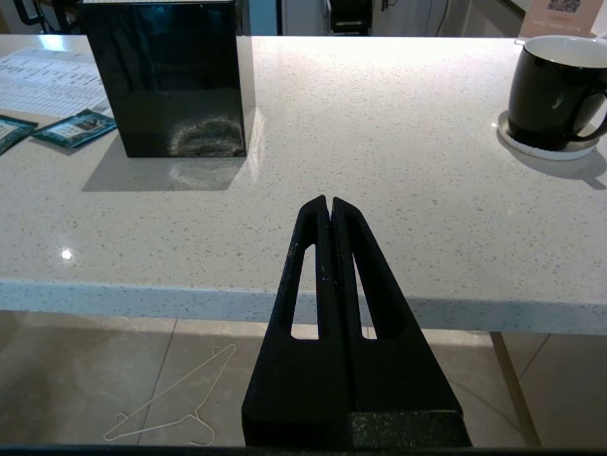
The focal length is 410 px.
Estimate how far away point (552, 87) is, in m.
0.40
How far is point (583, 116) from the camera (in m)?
0.41
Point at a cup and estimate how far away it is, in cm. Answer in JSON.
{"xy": [570, 67], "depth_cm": 38.3}
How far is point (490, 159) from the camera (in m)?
0.44
